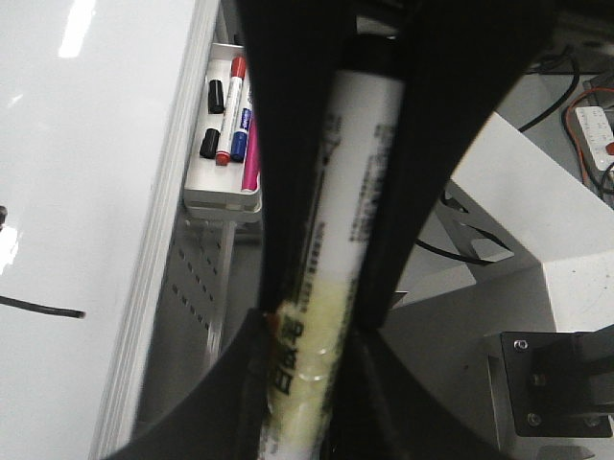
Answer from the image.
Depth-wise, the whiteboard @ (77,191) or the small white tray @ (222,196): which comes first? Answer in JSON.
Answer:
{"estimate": "whiteboard"}
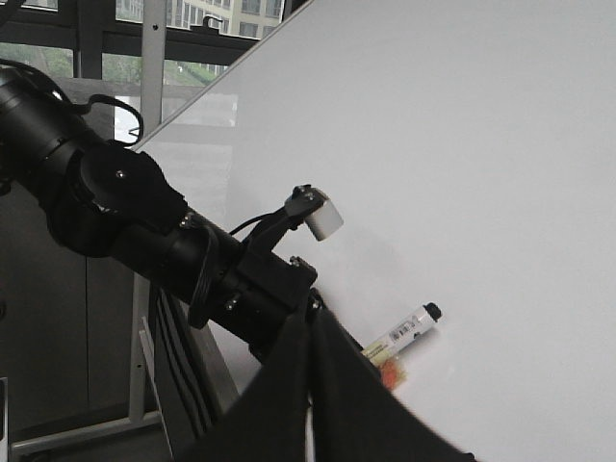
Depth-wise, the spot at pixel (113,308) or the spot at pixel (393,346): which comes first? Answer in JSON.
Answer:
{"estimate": "spot at pixel (393,346)"}
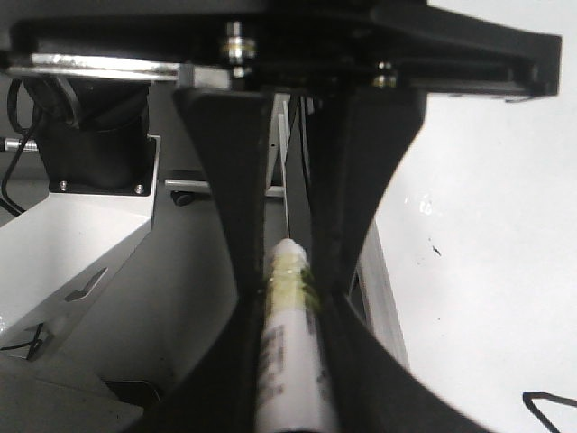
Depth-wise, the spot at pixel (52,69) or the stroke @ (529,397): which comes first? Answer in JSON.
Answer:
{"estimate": "spot at pixel (52,69)"}
